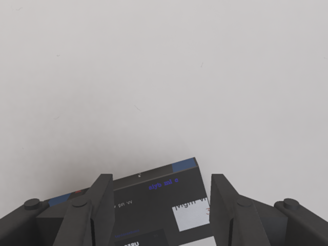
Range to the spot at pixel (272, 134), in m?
about 0.240m
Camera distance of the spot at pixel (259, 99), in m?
about 0.231m
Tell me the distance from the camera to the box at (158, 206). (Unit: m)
about 0.228m
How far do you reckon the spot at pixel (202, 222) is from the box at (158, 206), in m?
about 0.045m
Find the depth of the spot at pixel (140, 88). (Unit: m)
about 0.225m
